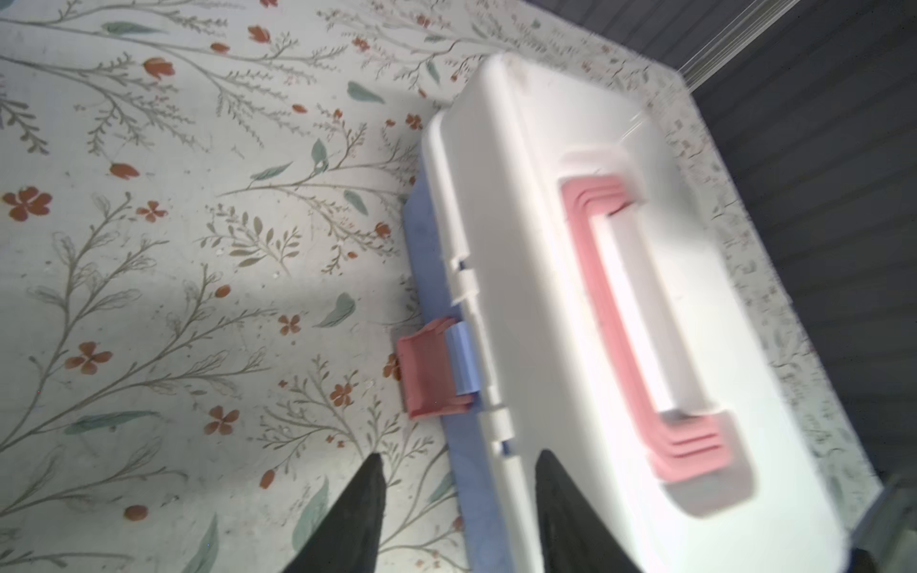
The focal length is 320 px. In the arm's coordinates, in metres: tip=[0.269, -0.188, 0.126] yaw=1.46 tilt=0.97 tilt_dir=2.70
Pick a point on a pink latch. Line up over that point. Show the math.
Pink latch: pixel (426, 371)
Spot straight below the gripper: (373, 459)
Offset right in the picture ~ 0.020 m
Offset up in the picture ~ 0.044 m
Picture right, in the arm's axes = (cos(yaw), sin(yaw)) = (cos(1.46), sin(1.46)) = (0.111, 0.994)
Picture up, in the arm's axes = (-sin(yaw), cos(yaw)) = (-0.994, 0.111)
Move = offset right * picture right + offset up * picture up = 0.020 * (0.111, 0.994) + 0.044 * (-0.994, 0.111) = (-0.042, 0.025) m
New position = tip + move = (0.269, -0.188) + (-0.042, 0.025) = (0.227, -0.163) m
Length of the move = sqrt((-0.042)**2 + 0.025**2) = 0.049 m
Lined up before moving (within 0.02 m)? 0.049 >= 0.02, so no
